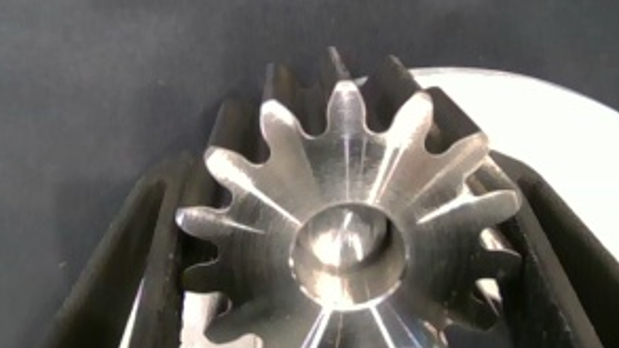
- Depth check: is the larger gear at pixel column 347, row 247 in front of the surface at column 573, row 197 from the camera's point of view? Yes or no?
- Yes.
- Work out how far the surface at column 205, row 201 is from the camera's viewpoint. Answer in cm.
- 10.2 centimeters.
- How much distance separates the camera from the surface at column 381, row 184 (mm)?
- 96 millimeters.
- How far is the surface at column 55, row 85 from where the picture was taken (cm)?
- 13.5 centimeters.
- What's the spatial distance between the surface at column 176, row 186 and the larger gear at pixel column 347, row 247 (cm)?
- 2.9 centimeters.
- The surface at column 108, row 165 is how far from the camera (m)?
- 0.141 meters.
